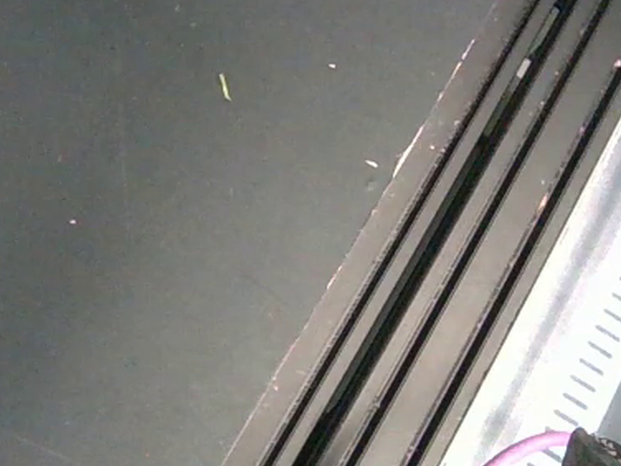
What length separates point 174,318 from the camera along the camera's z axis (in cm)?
34.4

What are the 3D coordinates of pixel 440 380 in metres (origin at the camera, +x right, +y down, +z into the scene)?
(0.071, 0.082, 0.365)

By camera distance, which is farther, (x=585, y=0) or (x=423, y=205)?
(x=585, y=0)

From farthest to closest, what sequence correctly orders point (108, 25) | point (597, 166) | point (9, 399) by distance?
point (597, 166)
point (108, 25)
point (9, 399)

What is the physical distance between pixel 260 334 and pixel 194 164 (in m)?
0.101

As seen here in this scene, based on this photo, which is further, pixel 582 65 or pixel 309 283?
pixel 582 65

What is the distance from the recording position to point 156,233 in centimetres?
34.9

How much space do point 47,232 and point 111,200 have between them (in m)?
0.038

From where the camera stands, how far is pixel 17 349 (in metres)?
0.325

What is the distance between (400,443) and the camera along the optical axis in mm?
354

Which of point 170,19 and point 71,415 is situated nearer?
point 71,415

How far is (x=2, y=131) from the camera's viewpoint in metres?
0.342

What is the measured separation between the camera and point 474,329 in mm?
377

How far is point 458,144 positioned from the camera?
1.308 ft

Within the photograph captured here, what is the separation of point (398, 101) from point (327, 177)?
0.064 metres

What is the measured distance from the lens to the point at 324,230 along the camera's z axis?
1.206 ft

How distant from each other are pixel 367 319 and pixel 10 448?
20.1cm

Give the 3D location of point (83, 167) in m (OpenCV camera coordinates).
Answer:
(-0.124, -0.036, 0.347)

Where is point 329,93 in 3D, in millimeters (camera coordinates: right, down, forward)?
(10, -81, 382)

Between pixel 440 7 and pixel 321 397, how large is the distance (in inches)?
9.61

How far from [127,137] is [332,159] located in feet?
0.381

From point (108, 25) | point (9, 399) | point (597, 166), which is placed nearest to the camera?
point (9, 399)

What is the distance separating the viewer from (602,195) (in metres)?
0.402
